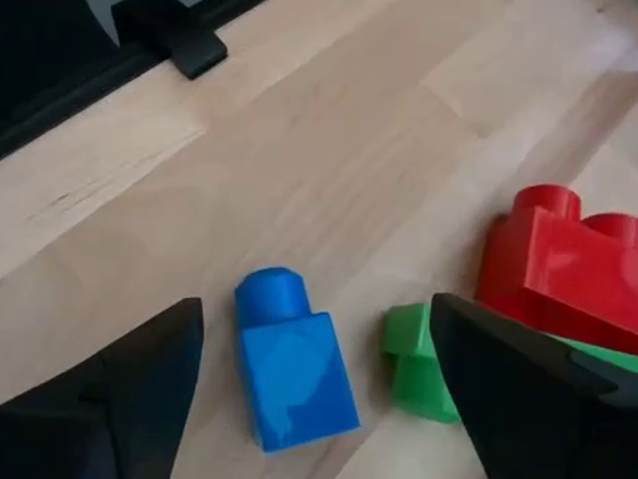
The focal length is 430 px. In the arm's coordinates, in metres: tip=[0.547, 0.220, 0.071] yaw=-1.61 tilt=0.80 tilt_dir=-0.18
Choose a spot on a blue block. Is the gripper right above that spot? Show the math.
Blue block: pixel (294, 359)
Going straight down, the gripper lands at: (285, 344)
Gap right in the image: about 0.003 m
Gap up in the image: about -0.006 m
Image right, in the arm's axes = (cos(yaw), sin(yaw)) = (cos(-1.61), sin(-1.61)) = (-0.039, -0.999)
Image up, in the arm's axes = (-sin(yaw), cos(yaw)) = (0.999, -0.039)
Move = gap right * image right + gap up * image up = 0.003 * (-0.039, -0.999) + (-0.006) * (0.999, -0.039) = (-0.006, -0.003) m
Goal = tip + move = (0.547, 0.220) + (-0.006, -0.003) = (0.541, 0.217) m
Length of the move = sqrt((-0.006)^2 + (-0.003)^2) = 0.007 m
Lined up (within 0.02 m)? 0.007 < 0.02, so yes
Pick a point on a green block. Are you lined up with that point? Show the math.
Green block: pixel (422, 359)
Going straight down, the gripper lands at: (285, 344)
Gap right in the image: about 0.051 m
Gap up in the image: about -0.003 m
Image right, in the arm's axes = (cos(yaw), sin(yaw)) = (cos(-1.61), sin(-1.61)) = (-0.039, -0.999)
Image up, in the arm's axes = (-sin(yaw), cos(yaw)) = (0.999, -0.039)
Move = gap right * image right + gap up * image up = 0.051 * (-0.039, -0.999) + (-0.003) * (0.999, -0.039) = (-0.005, -0.051) m
Goal = tip + move = (0.547, 0.220) + (-0.005, -0.051) = (0.542, 0.169) m
Length of the move = sqrt((-0.005)^2 + (-0.051)^2) = 0.051 m
Lined up (within 0.02 m)? 0.051 >= 0.02, so no
